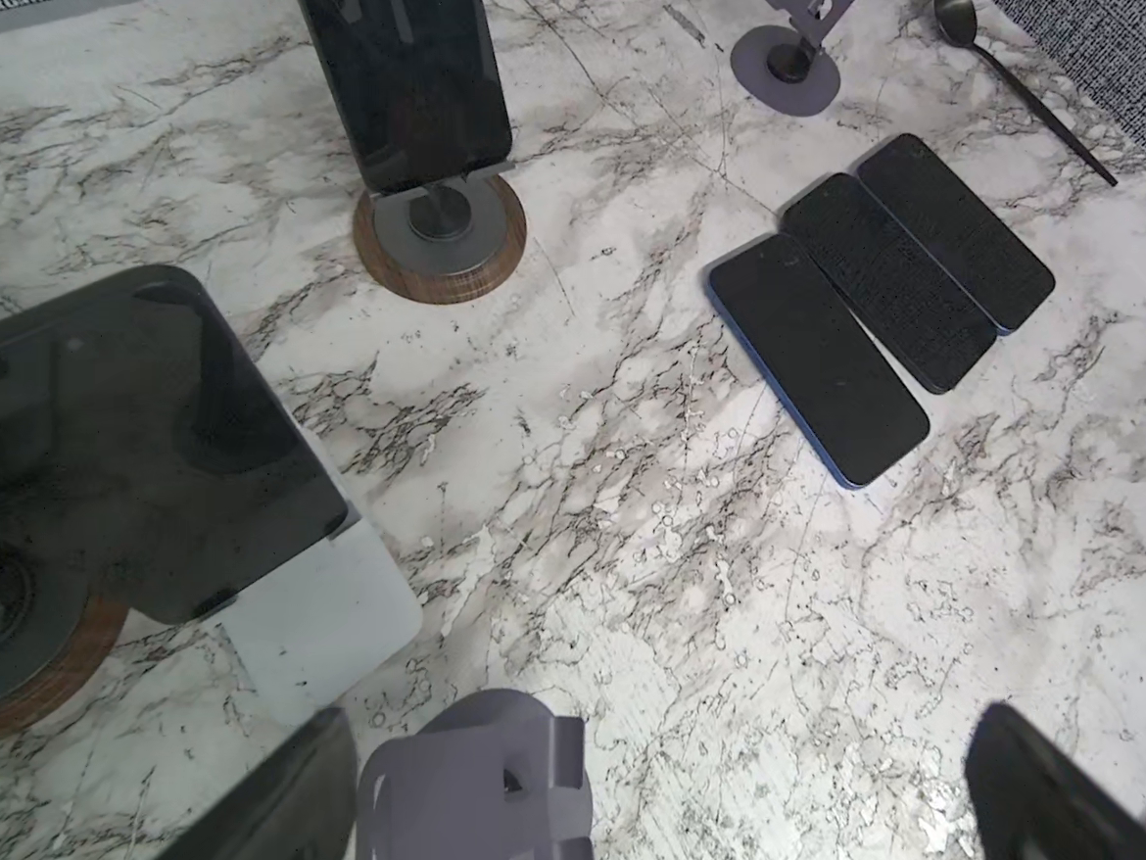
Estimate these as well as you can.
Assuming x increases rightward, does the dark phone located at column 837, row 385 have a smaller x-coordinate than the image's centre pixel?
no
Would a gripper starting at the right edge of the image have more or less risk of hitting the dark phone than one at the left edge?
more
